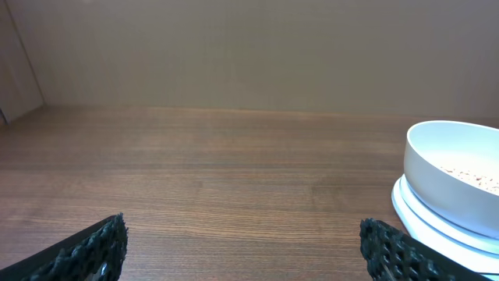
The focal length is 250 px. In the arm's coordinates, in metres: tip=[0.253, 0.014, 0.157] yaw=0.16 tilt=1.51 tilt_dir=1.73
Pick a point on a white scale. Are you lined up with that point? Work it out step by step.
White scale: at (470, 248)
Where the gripper would land if lowered straight down: below the picture
Offset right in the picture ≈ 0.229 m
Offset up in the picture ≈ 0.106 m
Picture right, in the arm's axes = (cos(yaw), sin(yaw)) = (cos(0.16), sin(0.16)) = (0.987, 0.159)
Picture up, in the arm's axes = (-sin(yaw), cos(yaw)) = (-0.159, 0.987)
Move = offset right × picture right + offset up × picture up = 0.229 × (0.987, 0.159) + 0.106 × (-0.159, 0.987) = (0.209, 0.141) m
New position = tip + move = (0.253, 0.014) + (0.209, 0.141) = (0.462, 0.155) m
Distance to move = √(0.209² + 0.141²) = 0.252 m
Lined up (within 0.02 m)? 0.252 ≥ 0.02, so no
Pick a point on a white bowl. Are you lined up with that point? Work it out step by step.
White bowl: at (449, 144)
Where the gripper would land if lowered straight down: below the picture
Offset right in the picture ≈ 0.275 m
Offset up in the picture ≈ 0.234 m
Picture right, in the arm's axes = (cos(yaw), sin(yaw)) = (cos(0.16), sin(0.16)) = (0.987, 0.159)
Picture up, in the arm's axes = (-sin(yaw), cos(yaw)) = (-0.159, 0.987)
Move = offset right × picture right + offset up × picture up = 0.275 × (0.987, 0.159) + 0.234 × (-0.159, 0.987) = (0.234, 0.275) m
New position = tip + move = (0.253, 0.014) + (0.234, 0.275) = (0.487, 0.289) m
Distance to move = √(0.234² + 0.275²) = 0.361 m
Lined up (within 0.02 m)? 0.361 ≥ 0.02, so no
